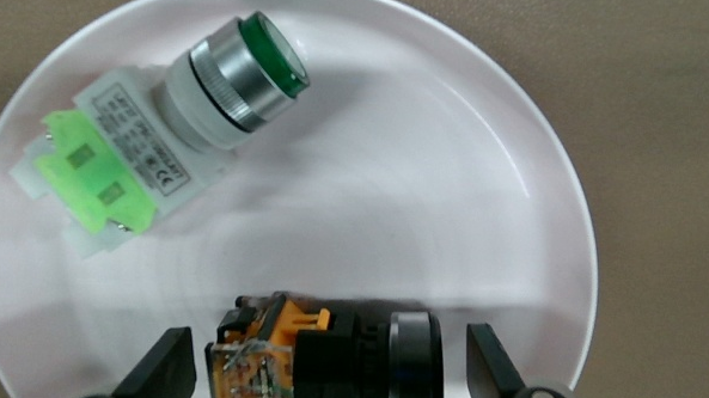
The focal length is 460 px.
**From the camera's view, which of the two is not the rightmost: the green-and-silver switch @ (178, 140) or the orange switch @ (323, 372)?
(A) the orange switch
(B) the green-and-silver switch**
B

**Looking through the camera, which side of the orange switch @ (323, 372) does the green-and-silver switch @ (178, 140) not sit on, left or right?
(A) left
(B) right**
B

